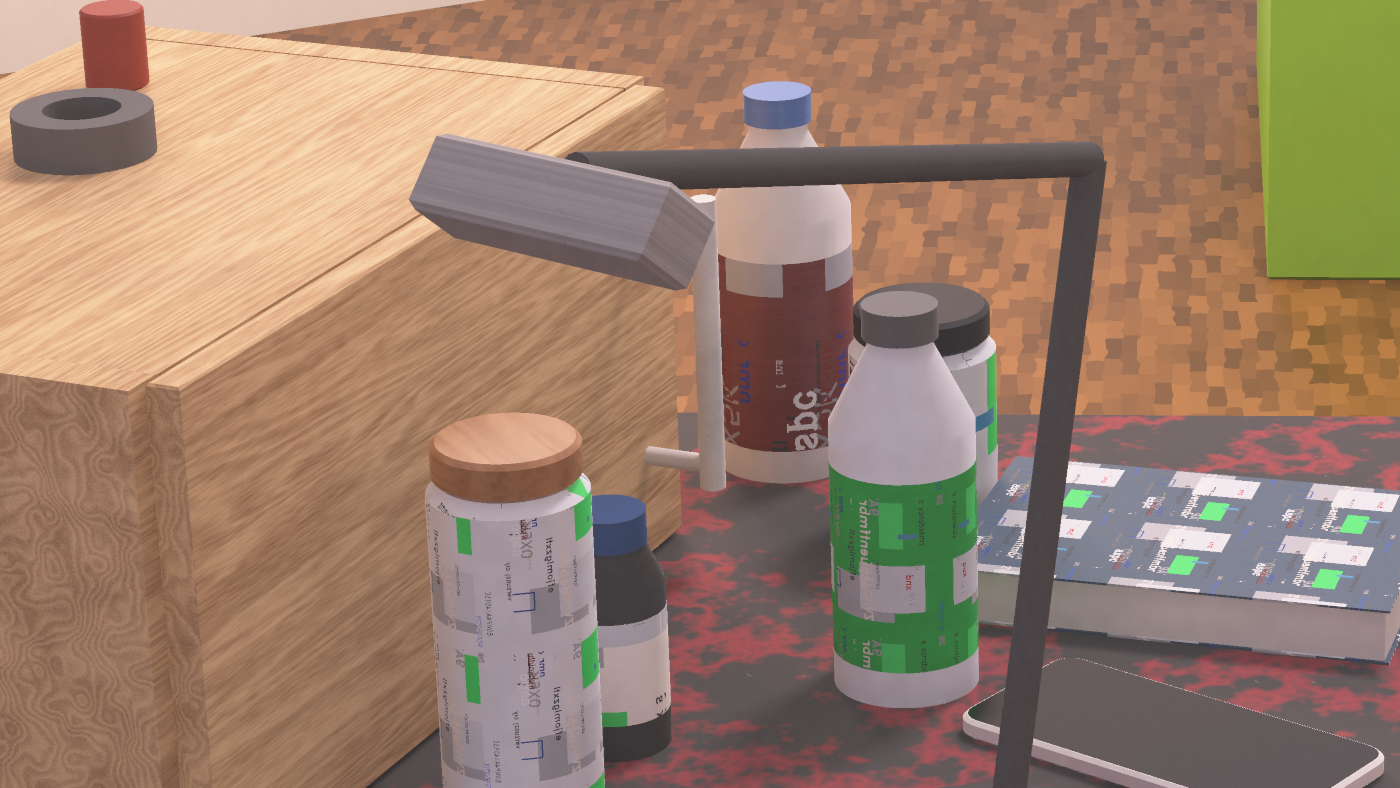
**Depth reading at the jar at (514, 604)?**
about 1.52 meters

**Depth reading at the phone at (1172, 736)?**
about 1.61 meters

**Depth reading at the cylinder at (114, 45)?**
about 1.78 meters

